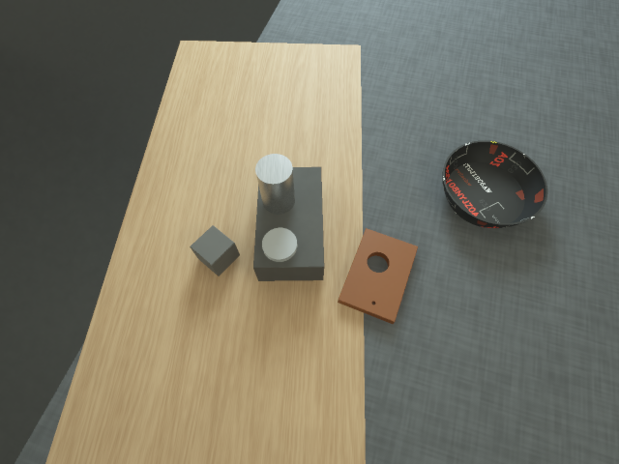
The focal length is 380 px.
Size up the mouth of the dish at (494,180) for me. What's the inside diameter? 4.4 inches.
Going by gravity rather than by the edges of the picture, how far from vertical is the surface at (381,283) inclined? 90 deg.
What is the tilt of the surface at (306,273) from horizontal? 90 deg.
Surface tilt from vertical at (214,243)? 90 deg.
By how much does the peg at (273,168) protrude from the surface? 2.2 inches.
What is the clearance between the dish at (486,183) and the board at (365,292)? 2.4 inches.
